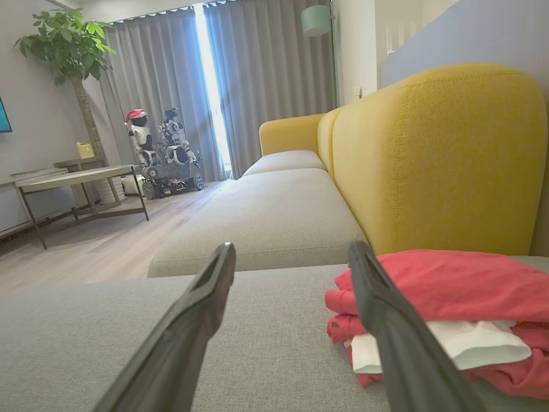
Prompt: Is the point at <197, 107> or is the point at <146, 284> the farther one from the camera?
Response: the point at <197, 107>

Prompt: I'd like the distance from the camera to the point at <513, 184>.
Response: 50 cm

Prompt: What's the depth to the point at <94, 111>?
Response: 343 cm

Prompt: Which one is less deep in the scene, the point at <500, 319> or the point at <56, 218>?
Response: the point at <500, 319>

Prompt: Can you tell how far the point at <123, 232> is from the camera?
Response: 218 cm

